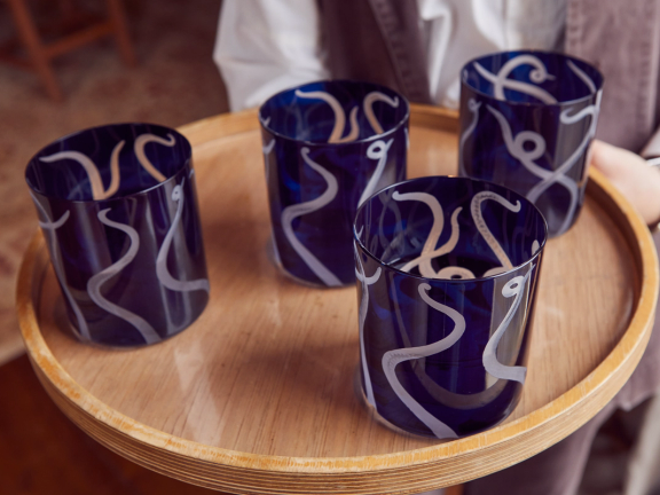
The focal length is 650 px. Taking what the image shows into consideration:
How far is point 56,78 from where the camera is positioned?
7.83ft

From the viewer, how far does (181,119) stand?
2.04 meters

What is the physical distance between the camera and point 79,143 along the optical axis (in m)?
0.45

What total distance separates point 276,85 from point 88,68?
1941 mm

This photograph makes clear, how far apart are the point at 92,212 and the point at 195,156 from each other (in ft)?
0.96

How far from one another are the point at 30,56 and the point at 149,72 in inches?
15.9

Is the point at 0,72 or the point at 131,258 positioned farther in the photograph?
the point at 0,72

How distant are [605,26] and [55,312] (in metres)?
0.59

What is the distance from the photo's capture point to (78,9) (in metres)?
2.78

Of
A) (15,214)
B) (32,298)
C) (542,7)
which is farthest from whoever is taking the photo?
(15,214)

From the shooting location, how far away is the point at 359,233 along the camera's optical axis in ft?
1.16

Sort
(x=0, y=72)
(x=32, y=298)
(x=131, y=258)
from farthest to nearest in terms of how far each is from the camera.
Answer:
(x=0, y=72), (x=32, y=298), (x=131, y=258)

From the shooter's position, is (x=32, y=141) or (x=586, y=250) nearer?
(x=586, y=250)

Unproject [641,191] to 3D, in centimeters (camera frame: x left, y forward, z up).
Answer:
(-29, 61, 5)

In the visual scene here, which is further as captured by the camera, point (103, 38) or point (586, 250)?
point (103, 38)

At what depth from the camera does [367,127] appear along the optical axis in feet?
1.65

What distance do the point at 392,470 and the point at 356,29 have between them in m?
0.54

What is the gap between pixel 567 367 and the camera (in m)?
0.40

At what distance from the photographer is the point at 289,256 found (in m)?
0.46

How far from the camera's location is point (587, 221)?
0.53 meters

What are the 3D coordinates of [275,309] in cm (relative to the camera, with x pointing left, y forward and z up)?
(4, 46, -4)

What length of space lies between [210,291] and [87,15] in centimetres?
239

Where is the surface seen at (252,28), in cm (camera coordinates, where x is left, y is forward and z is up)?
(9, 77, 26)
